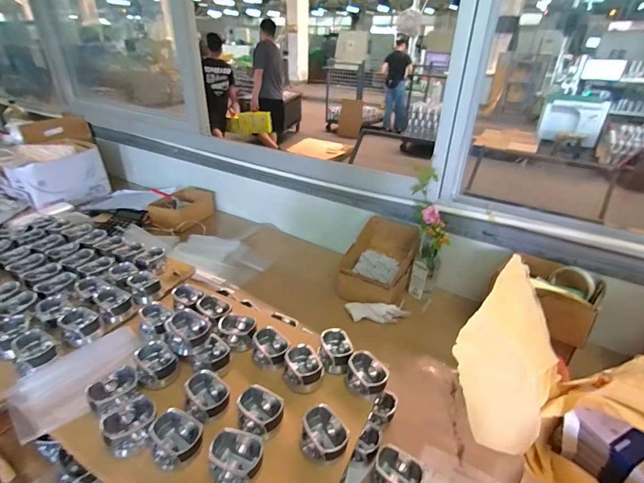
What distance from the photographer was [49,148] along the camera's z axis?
1.400 meters

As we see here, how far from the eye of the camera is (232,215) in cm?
137.2

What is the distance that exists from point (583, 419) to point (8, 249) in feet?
4.267

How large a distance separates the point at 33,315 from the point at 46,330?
0.044 meters

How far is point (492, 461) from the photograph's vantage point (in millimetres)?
611

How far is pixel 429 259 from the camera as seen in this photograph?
2.959ft

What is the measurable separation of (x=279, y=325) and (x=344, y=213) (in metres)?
0.435

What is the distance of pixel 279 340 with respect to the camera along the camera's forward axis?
0.700 metres

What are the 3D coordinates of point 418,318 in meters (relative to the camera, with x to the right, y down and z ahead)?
(0.252, 0.201, 0.920)

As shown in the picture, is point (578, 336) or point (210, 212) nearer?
point (578, 336)

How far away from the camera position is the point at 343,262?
0.931 m

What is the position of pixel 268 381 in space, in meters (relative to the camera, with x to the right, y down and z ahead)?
(-0.100, 0.265, 0.664)

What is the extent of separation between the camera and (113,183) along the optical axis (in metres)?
1.580

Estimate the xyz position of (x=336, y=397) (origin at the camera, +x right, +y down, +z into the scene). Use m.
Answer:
(0.026, 0.281, 0.637)

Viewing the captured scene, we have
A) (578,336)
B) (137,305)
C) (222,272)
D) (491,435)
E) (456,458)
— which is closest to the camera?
(491,435)

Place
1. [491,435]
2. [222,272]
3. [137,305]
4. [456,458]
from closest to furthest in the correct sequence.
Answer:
[491,435] < [456,458] < [137,305] < [222,272]

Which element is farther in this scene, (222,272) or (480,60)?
(222,272)

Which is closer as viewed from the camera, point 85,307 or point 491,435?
point 491,435

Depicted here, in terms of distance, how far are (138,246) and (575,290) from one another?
106.7cm

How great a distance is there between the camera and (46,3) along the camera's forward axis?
153.3 cm

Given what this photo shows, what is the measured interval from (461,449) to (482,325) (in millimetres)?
312

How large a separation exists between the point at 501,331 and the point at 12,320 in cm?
87.0

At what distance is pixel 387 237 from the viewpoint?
3.374 feet
